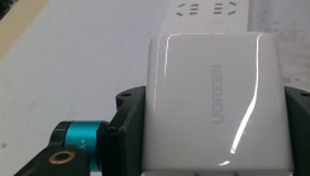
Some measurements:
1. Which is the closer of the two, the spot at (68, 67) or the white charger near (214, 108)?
the white charger near (214, 108)
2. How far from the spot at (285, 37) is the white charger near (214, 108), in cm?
approximately 22.8 centimeters
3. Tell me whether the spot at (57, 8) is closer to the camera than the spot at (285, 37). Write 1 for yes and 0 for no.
0
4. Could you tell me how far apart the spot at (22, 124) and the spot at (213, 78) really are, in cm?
approximately 26.6 centimeters
